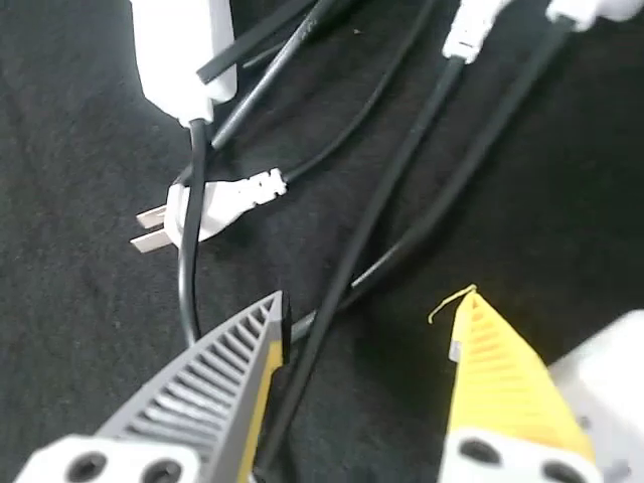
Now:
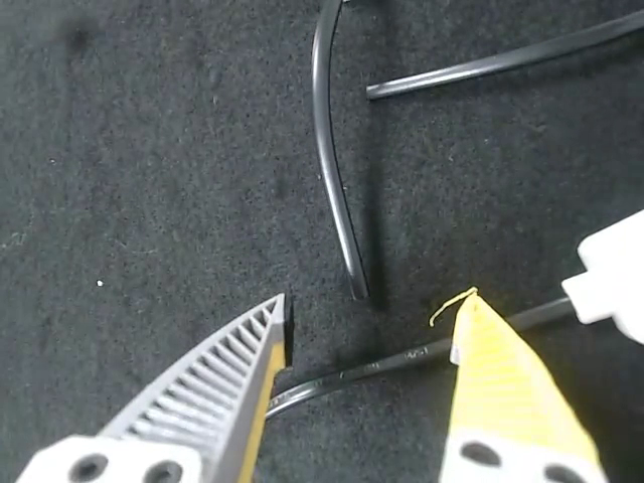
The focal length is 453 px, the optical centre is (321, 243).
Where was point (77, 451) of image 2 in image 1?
on the gripper
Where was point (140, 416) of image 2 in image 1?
on the gripper
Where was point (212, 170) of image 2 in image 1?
hidden
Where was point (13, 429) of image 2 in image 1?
out of view
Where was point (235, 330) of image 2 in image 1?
on the gripper
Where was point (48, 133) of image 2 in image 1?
out of view
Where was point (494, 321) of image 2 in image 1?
on the gripper
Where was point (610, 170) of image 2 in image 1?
hidden
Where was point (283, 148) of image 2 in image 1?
hidden
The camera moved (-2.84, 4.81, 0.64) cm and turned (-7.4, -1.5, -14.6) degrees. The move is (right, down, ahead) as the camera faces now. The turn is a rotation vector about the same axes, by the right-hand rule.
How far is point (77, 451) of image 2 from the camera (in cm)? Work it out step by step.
Same point in image 1: it moves with the camera, so can't triangulate
Estimated depth ≈ 7.3 cm
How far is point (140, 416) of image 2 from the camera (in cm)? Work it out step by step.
Same point in image 1: it moves with the camera, so can't triangulate
Estimated depth ≈ 8.5 cm
